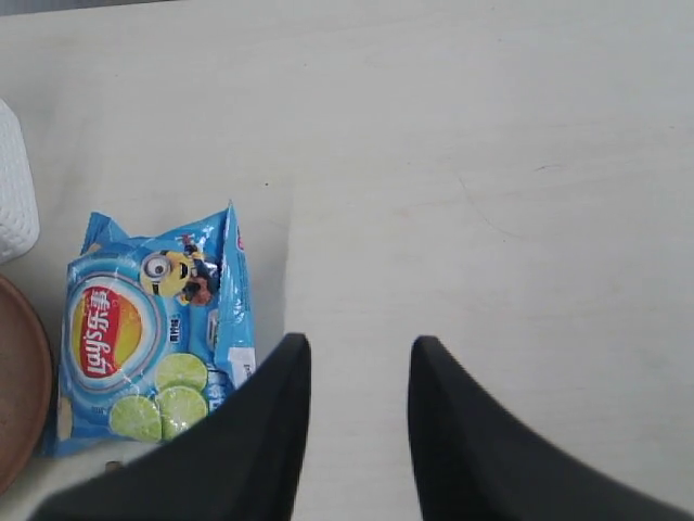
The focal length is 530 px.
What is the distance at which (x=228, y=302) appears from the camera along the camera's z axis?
257mm

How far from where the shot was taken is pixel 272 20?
418 mm

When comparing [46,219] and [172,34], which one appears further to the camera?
[172,34]

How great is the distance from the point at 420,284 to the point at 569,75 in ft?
0.606

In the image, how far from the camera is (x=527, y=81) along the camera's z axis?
371 mm

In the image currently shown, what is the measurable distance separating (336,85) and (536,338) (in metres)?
0.218

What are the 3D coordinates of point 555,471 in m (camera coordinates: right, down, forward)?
(0.026, 0.029, 0.067)

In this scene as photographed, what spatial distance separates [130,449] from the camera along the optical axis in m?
0.294

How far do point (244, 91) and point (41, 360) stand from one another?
0.719 ft

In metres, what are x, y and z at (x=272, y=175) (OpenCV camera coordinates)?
(-0.049, -0.042, 0.359)

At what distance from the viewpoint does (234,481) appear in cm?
6.2

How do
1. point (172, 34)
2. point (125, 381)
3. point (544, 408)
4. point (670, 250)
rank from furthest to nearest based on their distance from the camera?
point (172, 34) > point (670, 250) > point (544, 408) > point (125, 381)

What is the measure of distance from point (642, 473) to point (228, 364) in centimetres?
21.1

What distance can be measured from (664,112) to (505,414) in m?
0.339

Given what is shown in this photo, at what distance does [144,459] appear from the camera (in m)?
0.068

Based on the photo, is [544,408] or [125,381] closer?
[125,381]

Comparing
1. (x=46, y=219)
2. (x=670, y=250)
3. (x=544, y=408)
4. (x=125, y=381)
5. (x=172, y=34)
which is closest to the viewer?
(x=125, y=381)

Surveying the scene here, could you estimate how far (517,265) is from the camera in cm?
31.7

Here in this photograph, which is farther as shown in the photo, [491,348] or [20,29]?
[20,29]

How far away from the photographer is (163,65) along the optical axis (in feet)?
1.342

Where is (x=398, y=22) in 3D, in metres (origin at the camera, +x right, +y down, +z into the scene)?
(0.040, -0.162, 0.404)

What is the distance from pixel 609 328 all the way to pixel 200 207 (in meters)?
0.258

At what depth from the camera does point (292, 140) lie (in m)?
0.369
